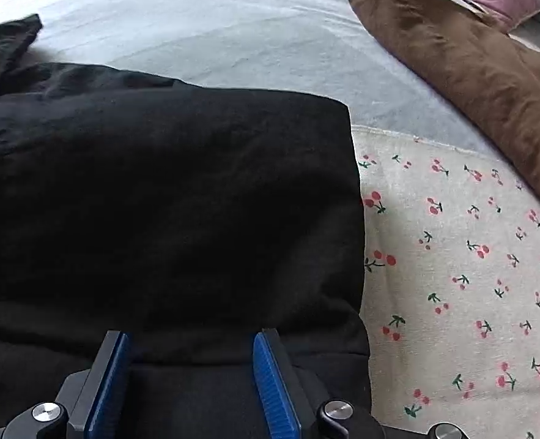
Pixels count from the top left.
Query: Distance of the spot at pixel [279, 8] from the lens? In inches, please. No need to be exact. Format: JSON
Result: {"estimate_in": 16}
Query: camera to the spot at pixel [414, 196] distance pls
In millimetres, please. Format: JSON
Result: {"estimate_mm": 232}
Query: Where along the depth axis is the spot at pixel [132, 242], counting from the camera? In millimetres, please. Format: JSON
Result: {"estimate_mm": 135}
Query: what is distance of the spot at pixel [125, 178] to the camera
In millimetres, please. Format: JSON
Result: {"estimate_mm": 140}
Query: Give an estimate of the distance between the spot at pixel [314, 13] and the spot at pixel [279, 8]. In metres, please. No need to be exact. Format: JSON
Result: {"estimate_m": 0.04}
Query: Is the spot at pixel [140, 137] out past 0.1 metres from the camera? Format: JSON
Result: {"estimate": true}
